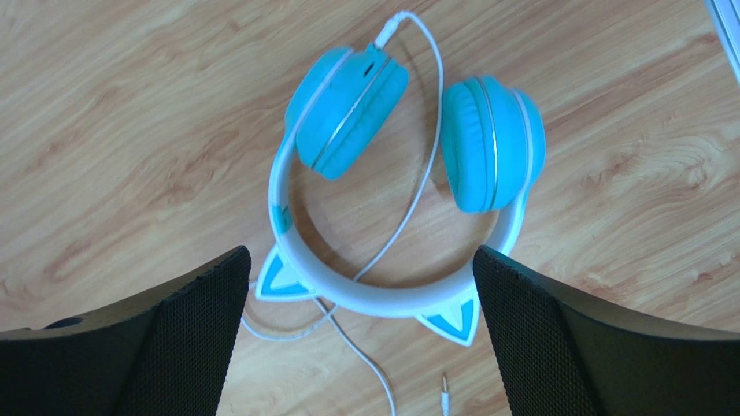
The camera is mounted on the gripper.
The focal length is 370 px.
(1) Would pushing the pointed cat ear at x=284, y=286 toward the gripper mean moving it rightward in the camera's view?
Solution: yes
(2) From the camera's view, to sweep the pointed cat ear away from the gripper, do you sweep to the left?
Solution: yes
